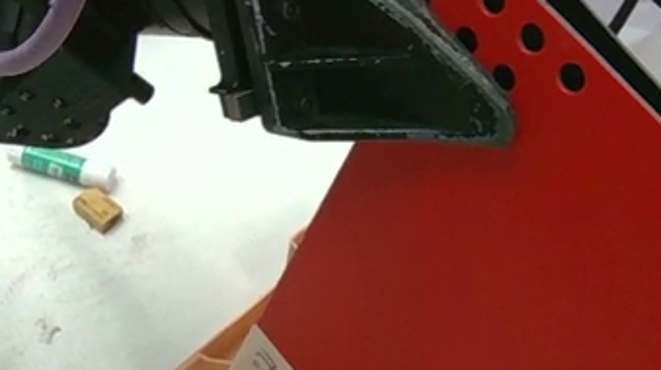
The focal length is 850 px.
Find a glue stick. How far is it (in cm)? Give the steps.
Position in the image: (88, 172)
Edges: (8, 153), (118, 178)
Size in the image = √((118 − 8)² + (178 − 153)²) = 113 px
Real size ≈ 8.4 cm
Depth = focal length × real size / size in the image = 850 × 8.4 / 113 = 63.2 cm
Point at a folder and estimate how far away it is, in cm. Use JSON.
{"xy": [537, 273], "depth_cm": 25.7}
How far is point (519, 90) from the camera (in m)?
0.231
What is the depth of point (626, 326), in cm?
24.3
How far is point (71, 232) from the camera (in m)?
0.624
